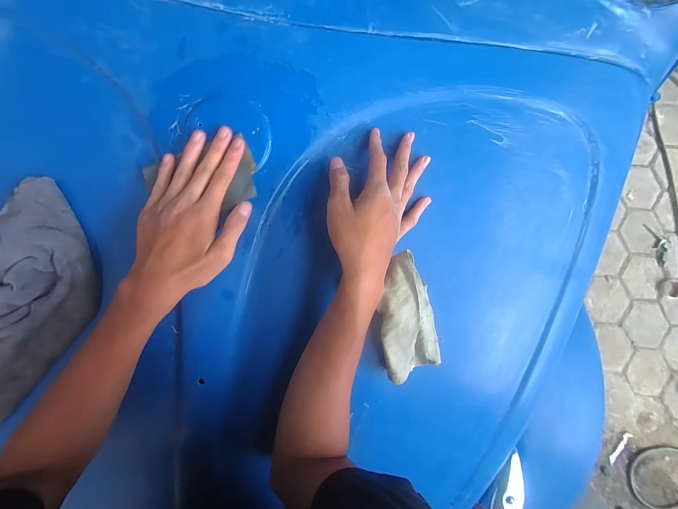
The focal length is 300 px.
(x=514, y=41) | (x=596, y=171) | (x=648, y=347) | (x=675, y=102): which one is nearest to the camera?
(x=514, y=41)

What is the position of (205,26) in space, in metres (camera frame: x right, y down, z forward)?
(-0.144, -0.245, 0.324)

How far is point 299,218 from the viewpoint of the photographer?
35.3cm

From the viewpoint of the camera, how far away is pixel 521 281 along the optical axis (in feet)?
1.315

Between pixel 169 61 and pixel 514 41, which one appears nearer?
pixel 169 61

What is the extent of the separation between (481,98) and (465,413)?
1.357 ft

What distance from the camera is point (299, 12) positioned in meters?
0.328

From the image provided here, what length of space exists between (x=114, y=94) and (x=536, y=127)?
0.500m

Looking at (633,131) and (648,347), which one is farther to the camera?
(648,347)

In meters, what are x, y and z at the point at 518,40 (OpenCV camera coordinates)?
(0.217, -0.259, 0.366)

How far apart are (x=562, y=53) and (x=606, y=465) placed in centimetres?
153.3

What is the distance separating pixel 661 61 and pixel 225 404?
2.436ft

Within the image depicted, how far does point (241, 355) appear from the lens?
36.5 centimetres

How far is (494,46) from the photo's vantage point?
0.367 metres

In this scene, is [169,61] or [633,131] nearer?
[169,61]

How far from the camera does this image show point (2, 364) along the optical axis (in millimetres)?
355

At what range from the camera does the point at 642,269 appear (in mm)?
1248

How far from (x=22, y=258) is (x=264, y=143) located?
27.9 cm

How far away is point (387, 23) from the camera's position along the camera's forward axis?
13.44 inches

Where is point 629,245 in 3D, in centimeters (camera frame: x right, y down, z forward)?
(121.5, -3.8, 126.3)

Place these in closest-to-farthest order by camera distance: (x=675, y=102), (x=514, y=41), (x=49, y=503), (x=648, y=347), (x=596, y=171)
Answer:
(x=49, y=503) → (x=514, y=41) → (x=596, y=171) → (x=648, y=347) → (x=675, y=102)

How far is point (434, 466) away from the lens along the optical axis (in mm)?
440

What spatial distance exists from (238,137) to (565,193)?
42.0 cm
